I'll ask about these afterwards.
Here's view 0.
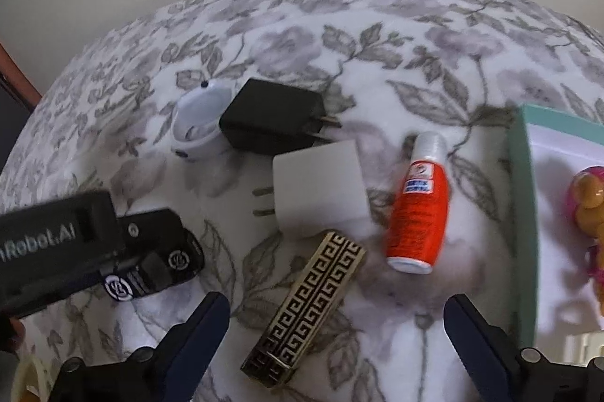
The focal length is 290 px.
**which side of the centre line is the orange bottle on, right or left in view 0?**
right

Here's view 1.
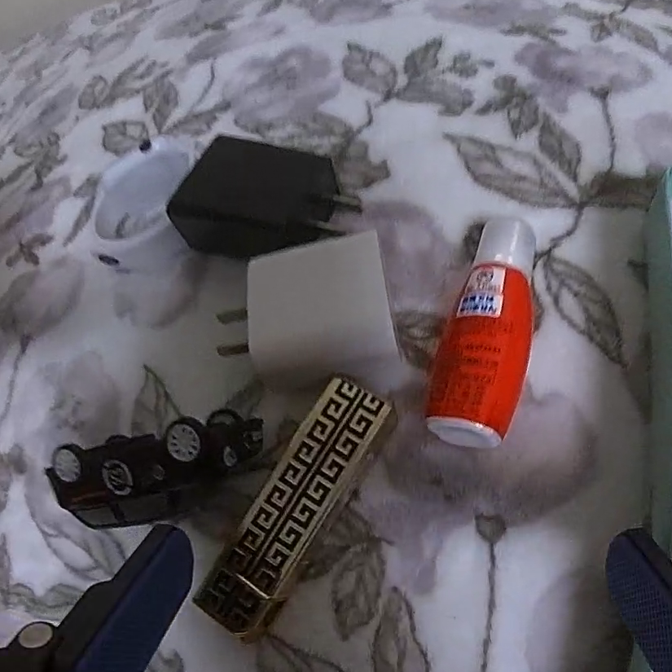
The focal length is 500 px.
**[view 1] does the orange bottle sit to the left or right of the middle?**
right

